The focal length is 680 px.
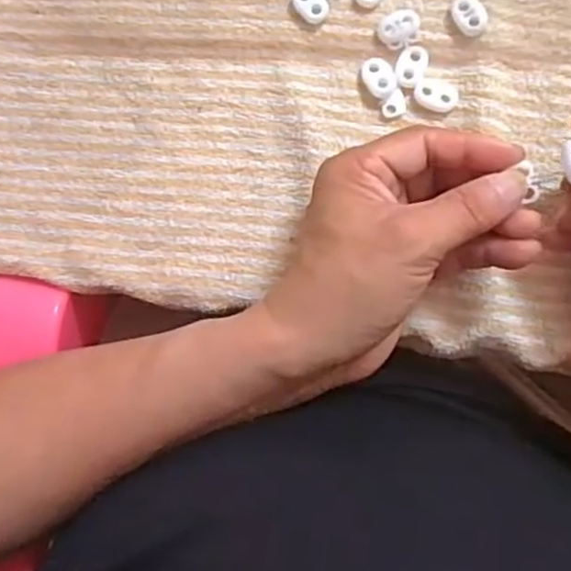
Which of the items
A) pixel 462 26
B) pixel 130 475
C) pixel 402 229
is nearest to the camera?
pixel 402 229

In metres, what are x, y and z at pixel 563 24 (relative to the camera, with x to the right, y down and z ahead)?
(0.144, -0.137, 0.356)

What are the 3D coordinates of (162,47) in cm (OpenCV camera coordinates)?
(-6.8, -13.2, 35.9)

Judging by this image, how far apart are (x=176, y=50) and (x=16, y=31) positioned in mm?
94

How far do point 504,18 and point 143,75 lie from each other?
0.640 feet

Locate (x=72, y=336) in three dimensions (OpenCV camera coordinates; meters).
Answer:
(-0.122, 0.028, 0.383)

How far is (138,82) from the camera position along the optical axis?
0.360 m

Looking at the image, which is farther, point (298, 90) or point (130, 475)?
point (298, 90)

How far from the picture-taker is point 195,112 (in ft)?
1.182

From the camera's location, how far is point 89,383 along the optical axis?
310mm

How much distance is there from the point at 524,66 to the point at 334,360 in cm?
18.8

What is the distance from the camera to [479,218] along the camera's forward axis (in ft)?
0.980

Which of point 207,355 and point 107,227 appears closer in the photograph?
point 207,355

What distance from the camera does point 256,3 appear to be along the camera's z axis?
35.8 cm

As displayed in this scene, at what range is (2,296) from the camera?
0.364 metres

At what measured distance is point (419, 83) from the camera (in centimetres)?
35.4

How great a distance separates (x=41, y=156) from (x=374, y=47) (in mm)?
193

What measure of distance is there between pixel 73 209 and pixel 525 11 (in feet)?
0.866

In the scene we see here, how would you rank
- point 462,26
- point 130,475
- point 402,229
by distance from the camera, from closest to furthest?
point 402,229
point 130,475
point 462,26

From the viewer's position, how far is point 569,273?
0.352 m

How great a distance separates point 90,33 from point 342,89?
14.6cm

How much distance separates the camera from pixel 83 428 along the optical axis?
308 mm

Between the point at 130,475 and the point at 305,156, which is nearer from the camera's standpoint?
the point at 130,475
